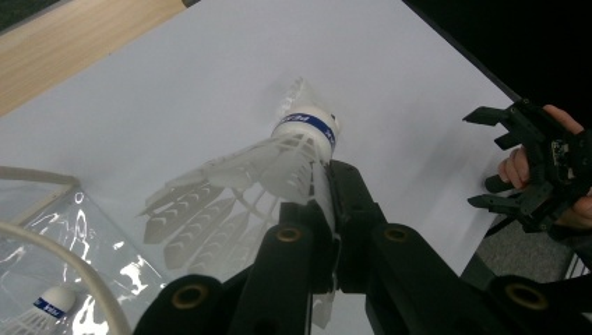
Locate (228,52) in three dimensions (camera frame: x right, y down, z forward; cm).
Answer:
(-8.9, -15.2, 39.8)

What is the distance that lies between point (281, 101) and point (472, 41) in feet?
1.38

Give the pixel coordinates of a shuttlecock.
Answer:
(279,164)

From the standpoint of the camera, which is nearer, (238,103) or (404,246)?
(404,246)

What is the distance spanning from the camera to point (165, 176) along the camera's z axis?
33.8 cm

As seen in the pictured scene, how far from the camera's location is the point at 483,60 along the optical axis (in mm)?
576

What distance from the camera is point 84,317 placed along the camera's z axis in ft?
0.93

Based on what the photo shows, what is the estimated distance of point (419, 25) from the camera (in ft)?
1.60

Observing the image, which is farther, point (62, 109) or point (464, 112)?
point (464, 112)

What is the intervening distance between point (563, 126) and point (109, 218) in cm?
49.3

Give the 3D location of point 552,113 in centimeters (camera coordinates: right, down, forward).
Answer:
(27.9, -5.9, 32.8)

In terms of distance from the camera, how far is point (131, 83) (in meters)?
0.36

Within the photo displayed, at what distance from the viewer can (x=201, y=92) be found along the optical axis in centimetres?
37.4

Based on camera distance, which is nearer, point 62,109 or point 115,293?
point 115,293

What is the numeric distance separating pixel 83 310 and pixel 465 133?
51.6cm

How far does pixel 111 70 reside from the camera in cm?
35.6

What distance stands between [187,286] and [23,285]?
1.095 ft

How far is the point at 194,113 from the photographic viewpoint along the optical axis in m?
0.36
